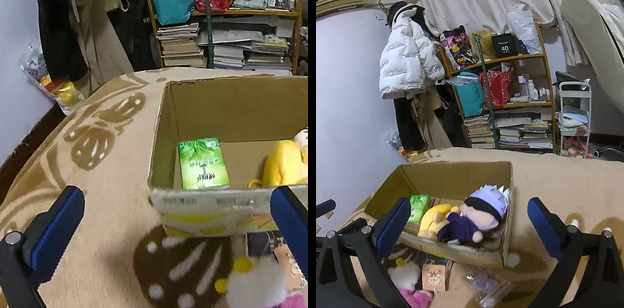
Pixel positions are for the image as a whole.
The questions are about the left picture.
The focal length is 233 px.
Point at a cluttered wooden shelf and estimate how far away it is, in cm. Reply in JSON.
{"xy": [219, 1], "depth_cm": 90.6}
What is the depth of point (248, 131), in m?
0.31
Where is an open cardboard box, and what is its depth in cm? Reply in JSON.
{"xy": [256, 208], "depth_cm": 17.6}
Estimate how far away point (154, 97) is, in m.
0.46
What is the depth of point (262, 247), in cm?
20.1
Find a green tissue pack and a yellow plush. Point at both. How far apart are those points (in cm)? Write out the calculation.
Green tissue pack: at (204, 165), depth: about 26.5 cm
Yellow plush: at (285, 165), depth: about 19.8 cm
Offset across the image: about 7.0 cm
Depth offset = 26.5 - 19.8 = 6.7 cm
Straight-line distance = sqrt(offset across the image^2 + depth offset^2) = sqrt(7.0^2 + 6.7^2) = 9.7 cm
